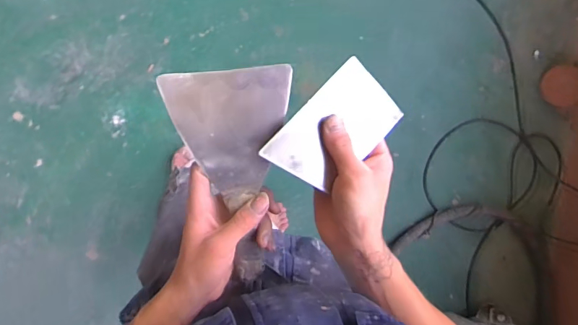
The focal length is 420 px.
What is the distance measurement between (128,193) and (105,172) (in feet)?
0.35

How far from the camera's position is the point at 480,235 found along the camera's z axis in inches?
58.79

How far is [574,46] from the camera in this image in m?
1.49

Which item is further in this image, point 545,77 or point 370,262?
point 545,77

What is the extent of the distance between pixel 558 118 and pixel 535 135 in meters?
0.10

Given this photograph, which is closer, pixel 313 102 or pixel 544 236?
pixel 313 102

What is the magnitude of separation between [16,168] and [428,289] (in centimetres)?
145.1

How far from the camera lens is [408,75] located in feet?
4.99

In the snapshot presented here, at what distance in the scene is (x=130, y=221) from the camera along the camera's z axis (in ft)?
4.65

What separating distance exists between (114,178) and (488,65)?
1.37 metres

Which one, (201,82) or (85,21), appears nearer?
(201,82)

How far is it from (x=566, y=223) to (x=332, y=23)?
1067mm

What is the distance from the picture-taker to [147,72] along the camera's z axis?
144.5cm

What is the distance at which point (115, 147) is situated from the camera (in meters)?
1.44

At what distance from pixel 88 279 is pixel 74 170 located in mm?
366

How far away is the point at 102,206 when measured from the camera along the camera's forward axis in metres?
1.41

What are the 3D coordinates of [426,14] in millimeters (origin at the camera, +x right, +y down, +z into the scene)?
(493, -530, 1512)

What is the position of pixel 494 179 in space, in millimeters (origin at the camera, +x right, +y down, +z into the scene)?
(738, 61, 1514)

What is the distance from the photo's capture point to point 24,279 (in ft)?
4.57

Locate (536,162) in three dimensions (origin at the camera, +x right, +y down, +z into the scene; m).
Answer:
(0.888, -0.001, 1.514)

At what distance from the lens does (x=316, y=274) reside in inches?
22.11
